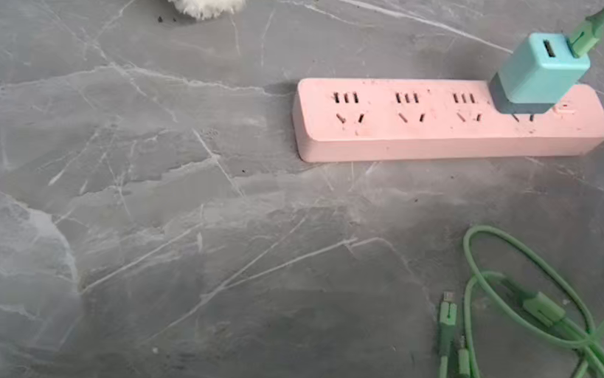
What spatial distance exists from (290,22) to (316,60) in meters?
0.035

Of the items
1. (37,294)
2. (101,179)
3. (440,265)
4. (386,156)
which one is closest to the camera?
(37,294)

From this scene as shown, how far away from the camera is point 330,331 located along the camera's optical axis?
27.3cm

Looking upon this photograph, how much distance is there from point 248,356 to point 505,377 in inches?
6.06

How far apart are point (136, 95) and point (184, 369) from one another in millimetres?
162

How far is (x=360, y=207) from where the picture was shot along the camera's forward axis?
0.316 meters

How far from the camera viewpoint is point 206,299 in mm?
267

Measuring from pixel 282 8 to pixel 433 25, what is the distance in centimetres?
12.5

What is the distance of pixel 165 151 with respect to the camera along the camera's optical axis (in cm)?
30.4

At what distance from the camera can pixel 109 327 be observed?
0.249 metres

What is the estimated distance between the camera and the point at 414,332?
0.284 metres

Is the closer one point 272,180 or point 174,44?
point 272,180

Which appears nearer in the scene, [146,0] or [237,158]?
[237,158]

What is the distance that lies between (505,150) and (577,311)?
11.4 centimetres

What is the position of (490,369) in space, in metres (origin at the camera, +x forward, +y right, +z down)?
(0.283, 0.112, 0.101)

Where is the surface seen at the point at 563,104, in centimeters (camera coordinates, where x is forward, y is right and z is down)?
(35.8, 18.8, -5.5)

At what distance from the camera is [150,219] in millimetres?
281

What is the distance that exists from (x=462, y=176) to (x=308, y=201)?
0.116 metres

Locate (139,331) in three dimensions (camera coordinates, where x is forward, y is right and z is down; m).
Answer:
(0.251, -0.084, 0.070)

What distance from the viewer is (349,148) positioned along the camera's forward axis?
1.022ft

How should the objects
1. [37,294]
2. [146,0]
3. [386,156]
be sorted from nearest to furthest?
[37,294], [386,156], [146,0]

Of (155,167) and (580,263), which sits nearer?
(155,167)

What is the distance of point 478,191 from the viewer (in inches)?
13.53
